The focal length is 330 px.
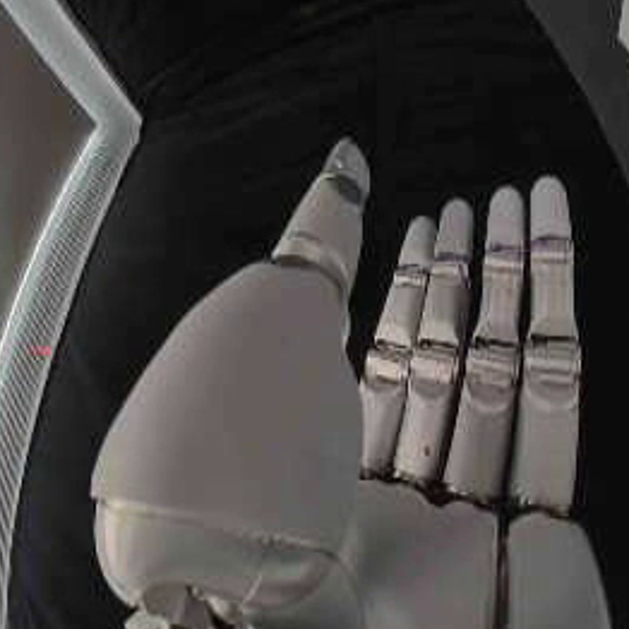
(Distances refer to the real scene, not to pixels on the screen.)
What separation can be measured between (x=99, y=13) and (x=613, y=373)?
236.8 centimetres

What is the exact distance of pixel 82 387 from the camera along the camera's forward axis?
105.9 centimetres

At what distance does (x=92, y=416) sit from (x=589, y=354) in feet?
4.36

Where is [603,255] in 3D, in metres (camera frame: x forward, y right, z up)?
(0.416, 0.481, 0.072)

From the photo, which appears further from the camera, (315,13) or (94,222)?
(94,222)

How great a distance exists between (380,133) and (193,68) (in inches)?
48.33

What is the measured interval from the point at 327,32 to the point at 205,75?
0.67 meters

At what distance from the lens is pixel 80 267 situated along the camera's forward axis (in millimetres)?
1388

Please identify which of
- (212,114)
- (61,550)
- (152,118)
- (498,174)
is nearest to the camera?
(498,174)

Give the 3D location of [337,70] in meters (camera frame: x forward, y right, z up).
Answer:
(0.901, 0.067, 0.598)

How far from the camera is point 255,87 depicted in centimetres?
110.6

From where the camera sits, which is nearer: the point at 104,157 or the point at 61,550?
the point at 61,550

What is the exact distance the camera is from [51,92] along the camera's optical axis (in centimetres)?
122.9

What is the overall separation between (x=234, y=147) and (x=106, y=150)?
1067 millimetres

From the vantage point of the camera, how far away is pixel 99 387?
1.00m

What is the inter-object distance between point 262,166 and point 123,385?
2.260 feet

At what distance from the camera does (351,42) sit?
916 millimetres

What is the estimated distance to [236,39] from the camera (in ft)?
4.25

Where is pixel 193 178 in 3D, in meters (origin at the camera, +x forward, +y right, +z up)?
(1.106, -0.441, 0.388)

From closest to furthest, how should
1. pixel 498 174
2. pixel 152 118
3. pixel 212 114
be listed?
pixel 498 174 → pixel 212 114 → pixel 152 118

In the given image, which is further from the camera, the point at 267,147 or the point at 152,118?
the point at 152,118

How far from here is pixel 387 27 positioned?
0.86 metres

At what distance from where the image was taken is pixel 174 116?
143.3 cm
